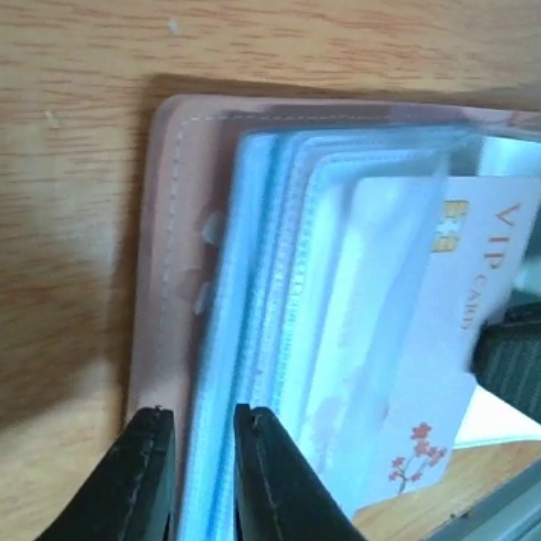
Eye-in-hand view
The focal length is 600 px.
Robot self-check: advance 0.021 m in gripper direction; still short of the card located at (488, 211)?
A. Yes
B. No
A.

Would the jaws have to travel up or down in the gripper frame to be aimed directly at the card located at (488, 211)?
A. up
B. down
A.

